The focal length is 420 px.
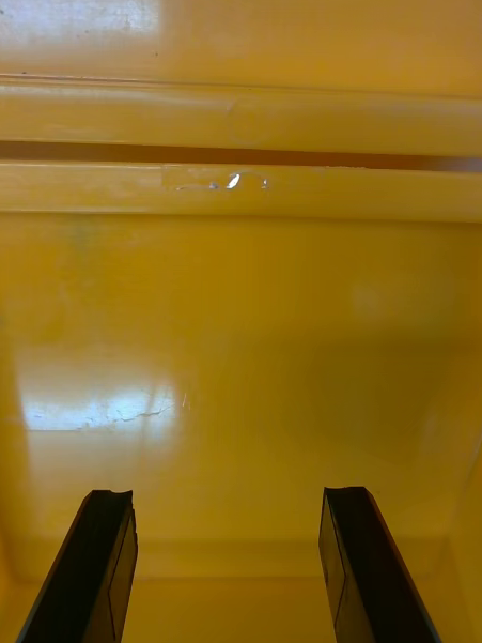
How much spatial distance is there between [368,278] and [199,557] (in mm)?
218

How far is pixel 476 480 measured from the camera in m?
0.26

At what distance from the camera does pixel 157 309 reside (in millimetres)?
207

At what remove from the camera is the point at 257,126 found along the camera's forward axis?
11.4 cm

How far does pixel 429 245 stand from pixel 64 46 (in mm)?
178

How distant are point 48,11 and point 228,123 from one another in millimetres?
102

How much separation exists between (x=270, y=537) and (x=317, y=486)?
5.3 centimetres

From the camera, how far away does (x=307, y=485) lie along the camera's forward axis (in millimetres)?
263

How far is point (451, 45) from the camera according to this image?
16.3 centimetres

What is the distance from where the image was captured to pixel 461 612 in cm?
27.8

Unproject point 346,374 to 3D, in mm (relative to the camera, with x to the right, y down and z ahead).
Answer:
(57, 29, 229)

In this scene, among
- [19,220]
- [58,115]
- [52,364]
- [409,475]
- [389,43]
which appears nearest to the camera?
[58,115]

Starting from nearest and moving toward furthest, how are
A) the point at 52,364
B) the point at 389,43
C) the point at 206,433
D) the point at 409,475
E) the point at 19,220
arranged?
1. the point at 389,43
2. the point at 19,220
3. the point at 52,364
4. the point at 206,433
5. the point at 409,475

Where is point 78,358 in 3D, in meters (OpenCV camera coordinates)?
(-0.085, 0.019, 0.218)

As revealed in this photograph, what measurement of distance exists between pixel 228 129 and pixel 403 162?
52 millimetres

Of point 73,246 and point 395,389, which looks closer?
point 73,246

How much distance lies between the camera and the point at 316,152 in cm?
11.9

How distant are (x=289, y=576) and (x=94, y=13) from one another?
0.34 m

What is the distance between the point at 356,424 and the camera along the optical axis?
0.800ft

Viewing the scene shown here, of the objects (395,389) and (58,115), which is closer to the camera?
(58,115)

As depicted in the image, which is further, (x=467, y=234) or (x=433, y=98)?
(x=467, y=234)

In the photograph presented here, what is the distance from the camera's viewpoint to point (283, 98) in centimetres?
11.2

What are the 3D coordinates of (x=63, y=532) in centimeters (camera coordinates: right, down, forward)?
(-11.4, 13.6, 27.1)
